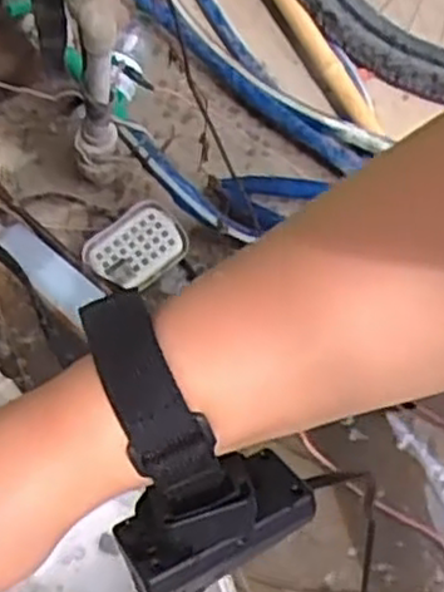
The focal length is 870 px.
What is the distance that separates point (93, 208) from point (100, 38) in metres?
0.314

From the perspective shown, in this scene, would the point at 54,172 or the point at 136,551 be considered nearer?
the point at 136,551

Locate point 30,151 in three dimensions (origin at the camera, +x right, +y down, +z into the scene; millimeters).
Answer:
(-264, -199, 1203)

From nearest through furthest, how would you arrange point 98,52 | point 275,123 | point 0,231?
1. point 98,52
2. point 0,231
3. point 275,123

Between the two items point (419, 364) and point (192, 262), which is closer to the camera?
point (419, 364)

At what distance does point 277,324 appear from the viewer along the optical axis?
272 mm

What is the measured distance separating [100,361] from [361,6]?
103.9 cm

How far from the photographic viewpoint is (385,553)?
104.1 centimetres

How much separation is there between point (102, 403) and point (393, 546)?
85.0 cm

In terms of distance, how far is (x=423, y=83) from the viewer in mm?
1251

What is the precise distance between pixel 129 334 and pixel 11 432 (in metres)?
0.050

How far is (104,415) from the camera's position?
0.896ft

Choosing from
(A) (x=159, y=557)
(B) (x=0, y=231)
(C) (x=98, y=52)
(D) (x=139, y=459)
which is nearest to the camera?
(D) (x=139, y=459)

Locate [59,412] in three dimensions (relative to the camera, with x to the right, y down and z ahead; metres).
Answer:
(-0.053, 0.038, 0.280)

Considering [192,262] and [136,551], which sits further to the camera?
[192,262]

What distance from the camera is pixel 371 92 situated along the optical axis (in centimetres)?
124.1

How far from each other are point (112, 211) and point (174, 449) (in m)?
0.911

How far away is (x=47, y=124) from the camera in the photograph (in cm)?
120.4

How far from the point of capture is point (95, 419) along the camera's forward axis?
0.274 meters

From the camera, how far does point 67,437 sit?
275mm

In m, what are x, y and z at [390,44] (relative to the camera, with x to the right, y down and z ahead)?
(0.232, -0.346, 1.236)

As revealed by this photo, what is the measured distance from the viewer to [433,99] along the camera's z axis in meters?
1.262

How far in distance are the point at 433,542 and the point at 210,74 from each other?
68.7 cm
